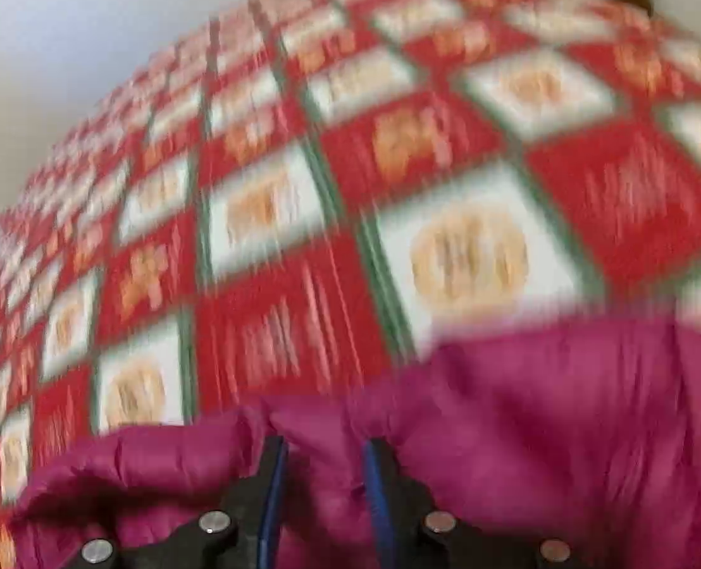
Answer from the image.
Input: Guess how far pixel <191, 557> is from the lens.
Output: It's 5.4 cm away.
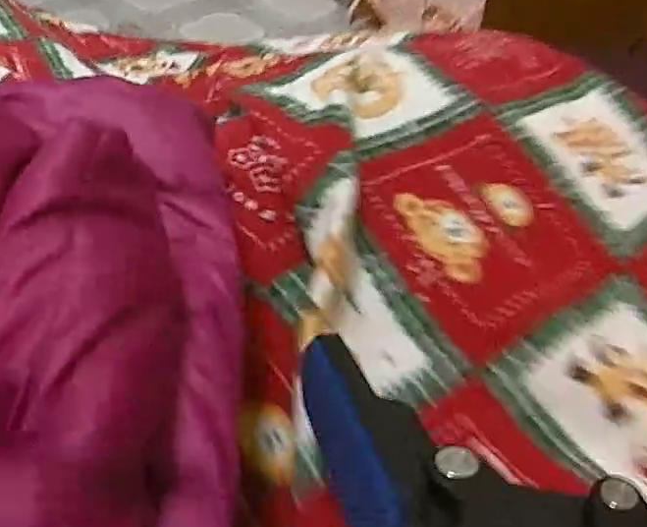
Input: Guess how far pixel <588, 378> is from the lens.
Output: It's 19.8 cm away.
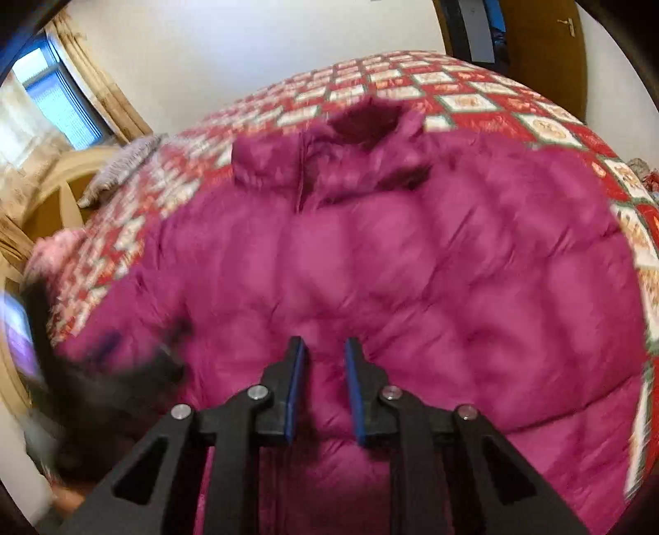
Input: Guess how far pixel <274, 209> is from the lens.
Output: It's 20.8 cm away.
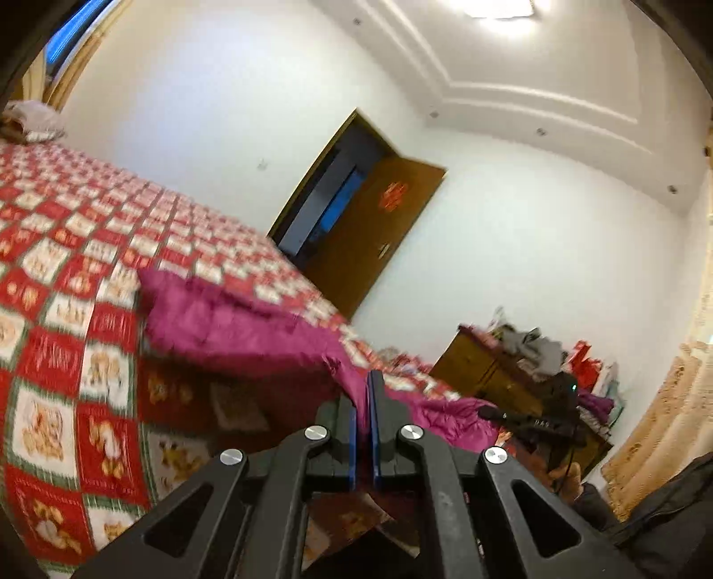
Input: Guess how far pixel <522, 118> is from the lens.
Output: It's 172.1 cm away.
